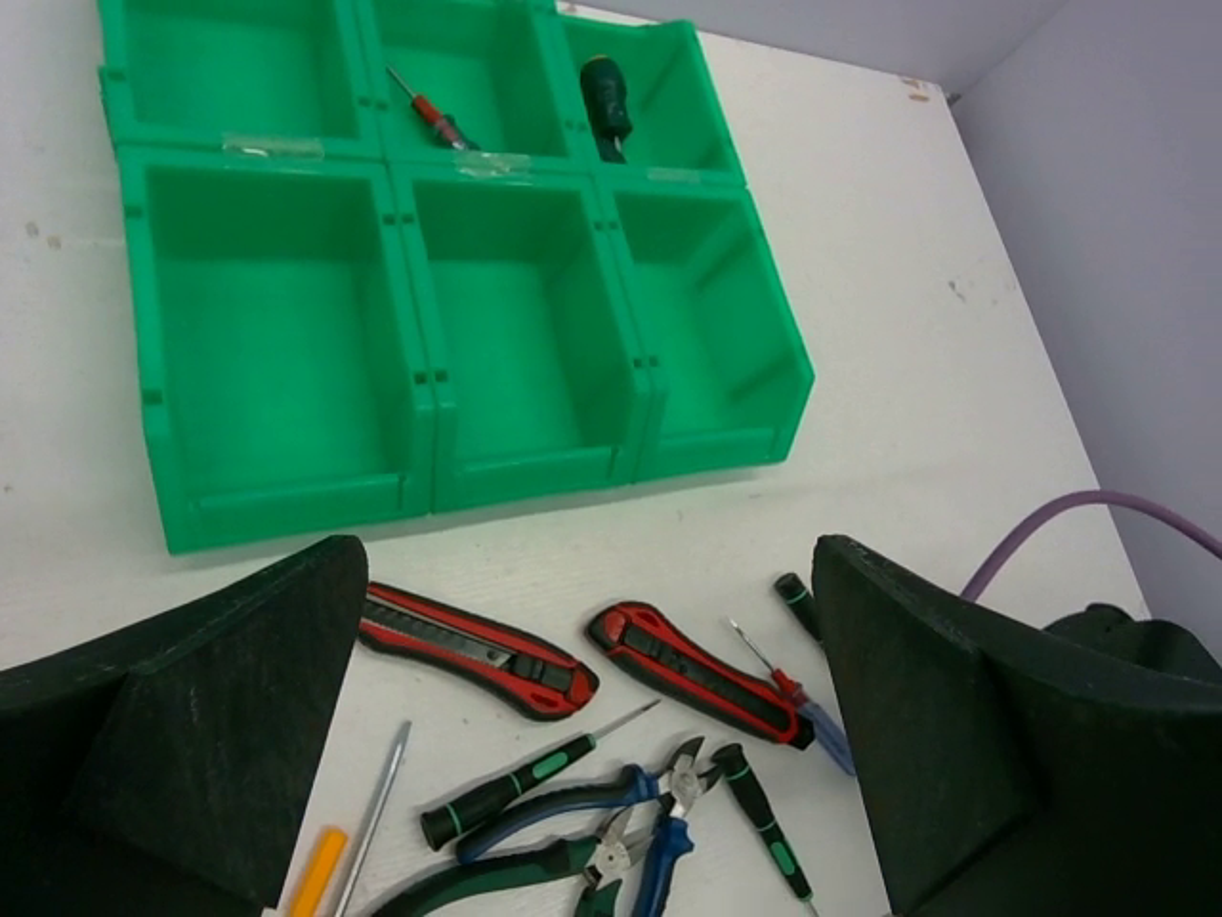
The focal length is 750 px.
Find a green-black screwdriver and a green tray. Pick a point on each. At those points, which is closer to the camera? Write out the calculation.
Green-black screwdriver: pixel (464, 812), depth ~ 35.7 cm
Green tray: pixel (287, 390), depth ~ 39.8 cm
Comparison: 35.7 < 39.8
Closer to the camera: green-black screwdriver
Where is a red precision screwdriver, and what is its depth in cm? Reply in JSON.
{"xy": [443, 125], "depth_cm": 48.1}
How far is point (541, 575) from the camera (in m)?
0.43
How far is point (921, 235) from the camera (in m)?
0.70
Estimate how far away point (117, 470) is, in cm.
35.4
